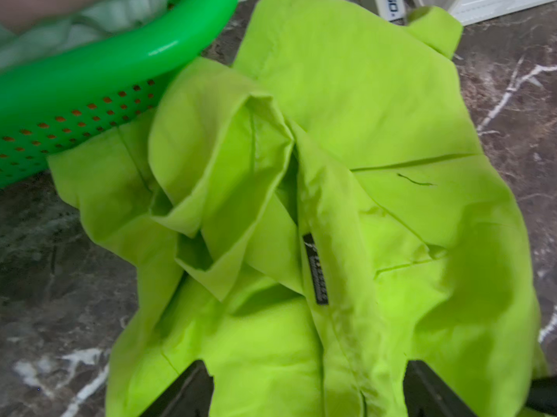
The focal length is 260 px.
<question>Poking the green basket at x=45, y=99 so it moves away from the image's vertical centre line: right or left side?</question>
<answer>right</answer>
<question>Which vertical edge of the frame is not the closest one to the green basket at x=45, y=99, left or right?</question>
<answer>right</answer>
